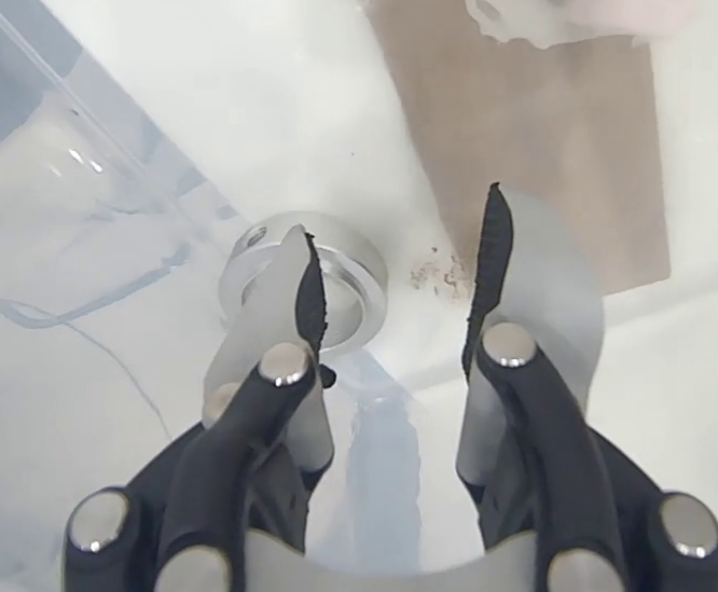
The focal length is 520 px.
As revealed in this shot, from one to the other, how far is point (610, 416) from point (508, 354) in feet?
0.526

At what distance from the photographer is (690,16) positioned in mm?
103

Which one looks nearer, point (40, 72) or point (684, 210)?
point (40, 72)

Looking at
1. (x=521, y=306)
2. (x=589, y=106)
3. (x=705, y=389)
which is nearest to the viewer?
(x=521, y=306)

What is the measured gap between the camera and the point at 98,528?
7.3 centimetres

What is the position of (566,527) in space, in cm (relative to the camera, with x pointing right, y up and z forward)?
(2.6, -2.9, 6.4)

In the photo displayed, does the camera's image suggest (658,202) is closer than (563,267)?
No

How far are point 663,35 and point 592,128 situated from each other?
2.6 centimetres

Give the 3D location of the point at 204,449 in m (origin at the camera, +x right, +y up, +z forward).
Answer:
(-0.022, -0.022, 0.078)

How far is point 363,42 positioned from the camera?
0.111 metres

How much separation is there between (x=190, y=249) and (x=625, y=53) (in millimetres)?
129

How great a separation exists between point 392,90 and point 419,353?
10.0cm

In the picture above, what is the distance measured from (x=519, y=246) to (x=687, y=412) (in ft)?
0.552

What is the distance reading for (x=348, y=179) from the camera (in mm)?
138

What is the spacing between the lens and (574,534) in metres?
0.064

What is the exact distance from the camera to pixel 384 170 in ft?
0.445

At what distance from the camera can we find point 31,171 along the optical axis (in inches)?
5.53

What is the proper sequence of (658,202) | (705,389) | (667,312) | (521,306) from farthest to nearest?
1. (705,389)
2. (667,312)
3. (658,202)
4. (521,306)

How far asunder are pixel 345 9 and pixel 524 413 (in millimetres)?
89

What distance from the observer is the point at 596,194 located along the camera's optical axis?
0.137 m

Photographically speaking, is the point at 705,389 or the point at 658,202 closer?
the point at 658,202

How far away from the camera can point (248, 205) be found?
5.71 inches

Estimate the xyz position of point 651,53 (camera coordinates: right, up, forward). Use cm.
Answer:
(6.8, 5.6, 10.9)
